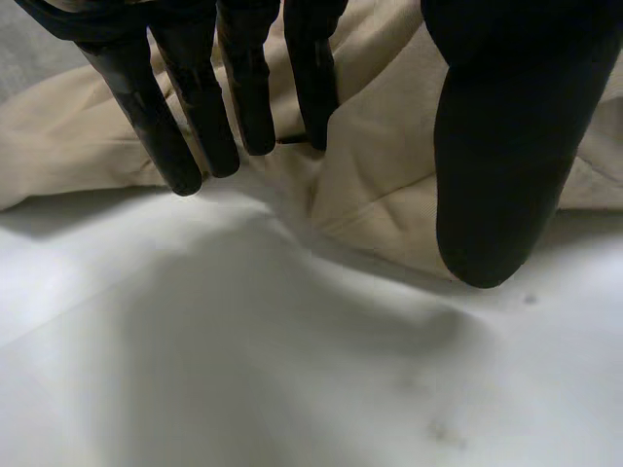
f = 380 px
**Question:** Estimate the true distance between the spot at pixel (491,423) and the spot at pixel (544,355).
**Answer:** 1.7 inches

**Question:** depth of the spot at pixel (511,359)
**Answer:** 6.7 inches

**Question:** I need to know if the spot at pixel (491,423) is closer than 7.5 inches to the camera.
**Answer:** yep

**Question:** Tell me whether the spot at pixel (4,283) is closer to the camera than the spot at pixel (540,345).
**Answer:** nope

